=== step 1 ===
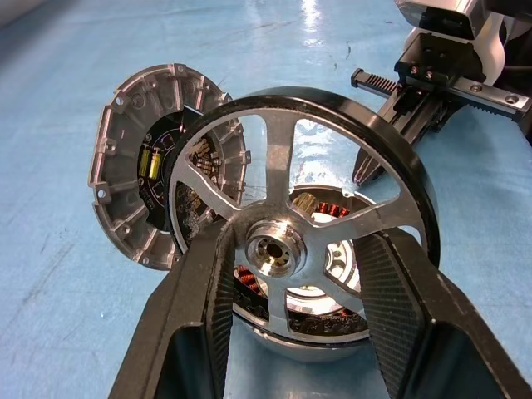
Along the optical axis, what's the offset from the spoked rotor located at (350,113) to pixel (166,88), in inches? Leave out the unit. 2
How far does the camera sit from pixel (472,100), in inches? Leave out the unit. 8
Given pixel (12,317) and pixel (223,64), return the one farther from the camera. pixel (223,64)
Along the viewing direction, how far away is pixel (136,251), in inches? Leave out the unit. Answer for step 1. 5
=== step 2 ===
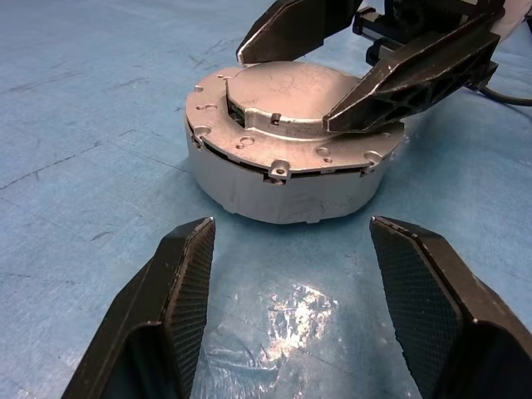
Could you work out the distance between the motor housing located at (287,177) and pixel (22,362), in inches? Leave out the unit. 4
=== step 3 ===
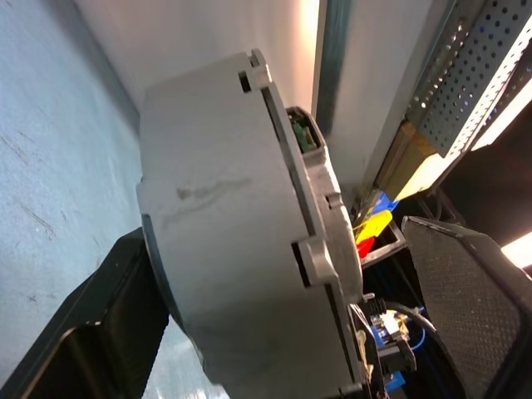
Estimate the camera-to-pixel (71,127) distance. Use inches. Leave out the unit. 13
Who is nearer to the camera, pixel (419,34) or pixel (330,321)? pixel (330,321)
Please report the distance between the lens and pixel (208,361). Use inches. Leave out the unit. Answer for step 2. 4
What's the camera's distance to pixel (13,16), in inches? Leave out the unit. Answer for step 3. 11
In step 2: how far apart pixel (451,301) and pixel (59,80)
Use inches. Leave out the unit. 10
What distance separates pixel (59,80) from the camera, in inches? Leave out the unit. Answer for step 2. 9
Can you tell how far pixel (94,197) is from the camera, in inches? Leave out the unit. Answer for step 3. 12
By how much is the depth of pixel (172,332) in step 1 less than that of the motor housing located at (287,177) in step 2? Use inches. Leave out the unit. 2
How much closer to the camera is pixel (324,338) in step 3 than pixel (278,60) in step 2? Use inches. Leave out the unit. 4
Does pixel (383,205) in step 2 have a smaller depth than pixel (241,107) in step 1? no
